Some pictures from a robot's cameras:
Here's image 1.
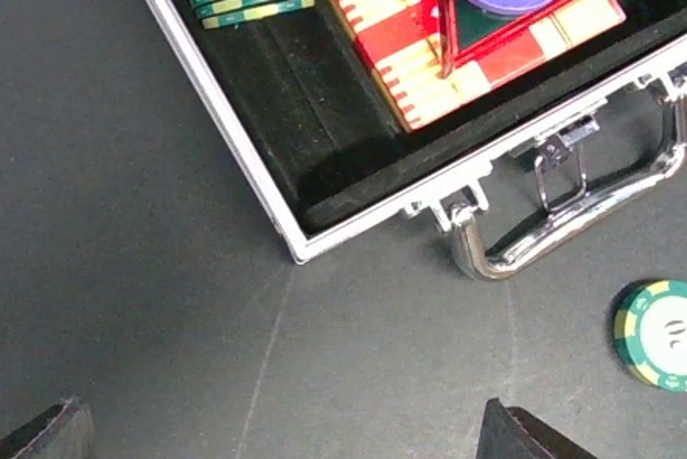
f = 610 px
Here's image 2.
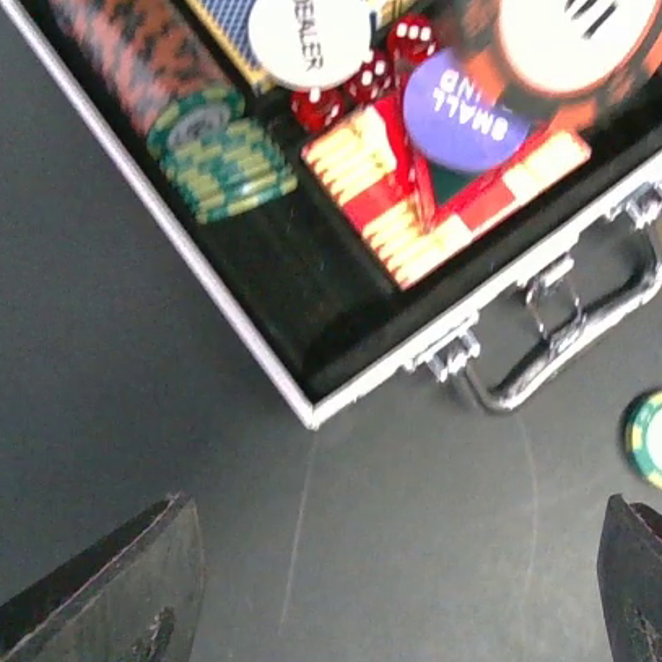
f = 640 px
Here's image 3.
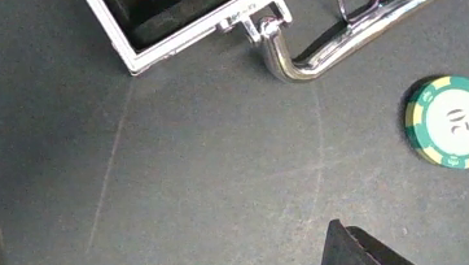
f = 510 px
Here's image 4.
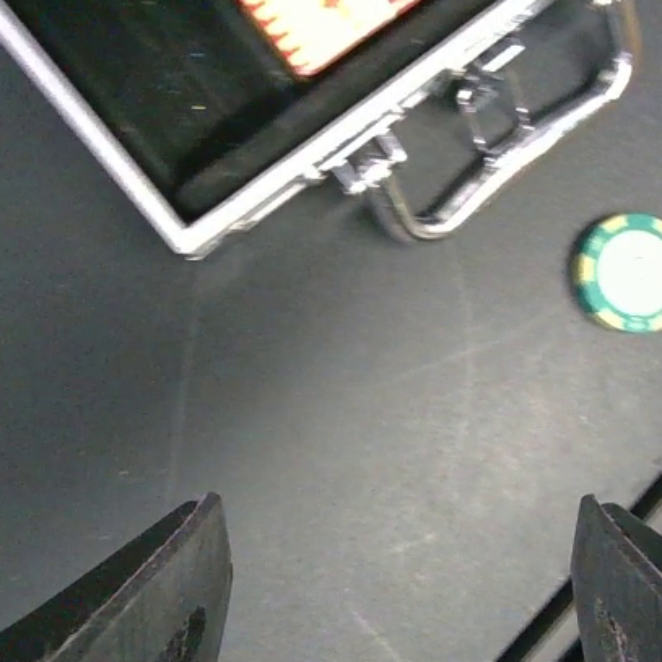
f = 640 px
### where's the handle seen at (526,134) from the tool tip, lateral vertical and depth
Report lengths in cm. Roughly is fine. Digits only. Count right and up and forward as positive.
4, 4, 14

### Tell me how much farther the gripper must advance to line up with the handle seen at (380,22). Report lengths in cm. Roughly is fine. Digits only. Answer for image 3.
13

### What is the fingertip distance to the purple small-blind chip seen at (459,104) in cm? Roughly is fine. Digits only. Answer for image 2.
17

